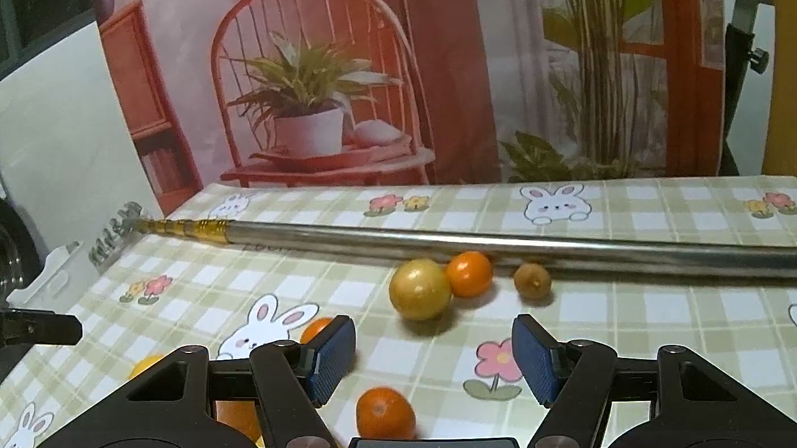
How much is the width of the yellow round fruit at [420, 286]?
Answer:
45 mm
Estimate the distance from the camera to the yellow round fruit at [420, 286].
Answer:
301 mm
